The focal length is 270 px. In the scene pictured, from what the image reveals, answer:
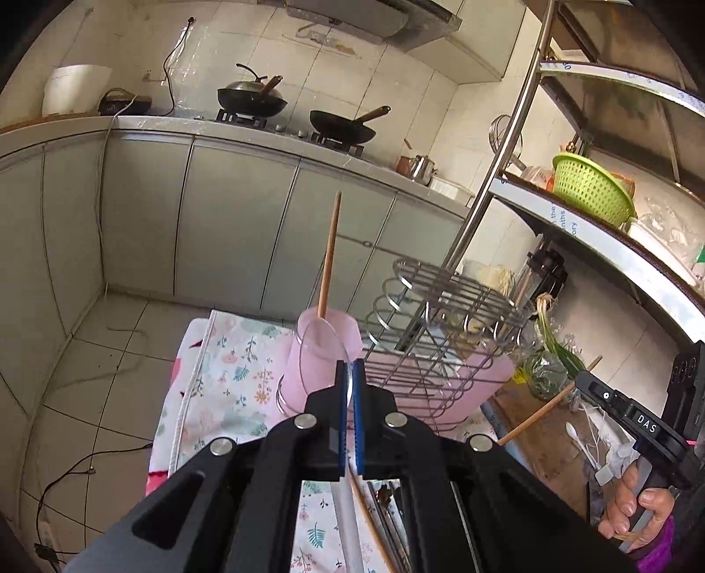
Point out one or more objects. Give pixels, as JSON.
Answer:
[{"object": "clear plastic spoon", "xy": [328, 353]}]

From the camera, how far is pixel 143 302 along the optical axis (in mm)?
960

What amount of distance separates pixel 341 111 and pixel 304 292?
3.309 feet

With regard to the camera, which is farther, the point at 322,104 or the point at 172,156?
the point at 322,104

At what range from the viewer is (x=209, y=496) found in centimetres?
4.6

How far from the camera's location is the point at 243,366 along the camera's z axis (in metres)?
0.360

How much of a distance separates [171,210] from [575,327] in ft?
4.695

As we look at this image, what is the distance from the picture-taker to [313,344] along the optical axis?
0.225 meters

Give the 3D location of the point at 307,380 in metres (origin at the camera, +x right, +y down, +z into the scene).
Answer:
(-0.040, 0.074, 0.240)

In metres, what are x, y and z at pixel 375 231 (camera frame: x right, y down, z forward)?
(0.099, -0.281, 1.087)

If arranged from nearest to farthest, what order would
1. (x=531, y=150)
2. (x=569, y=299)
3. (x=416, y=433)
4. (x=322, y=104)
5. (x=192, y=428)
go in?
(x=416, y=433) → (x=192, y=428) → (x=569, y=299) → (x=531, y=150) → (x=322, y=104)

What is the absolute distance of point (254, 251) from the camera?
39.52 inches

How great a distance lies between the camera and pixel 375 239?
43.72 inches

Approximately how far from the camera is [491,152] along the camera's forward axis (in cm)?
101.9

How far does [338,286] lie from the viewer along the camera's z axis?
1199mm

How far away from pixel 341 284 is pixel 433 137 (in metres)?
1.110

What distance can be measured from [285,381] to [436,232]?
1071 millimetres

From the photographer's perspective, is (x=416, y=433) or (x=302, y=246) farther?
(x=302, y=246)
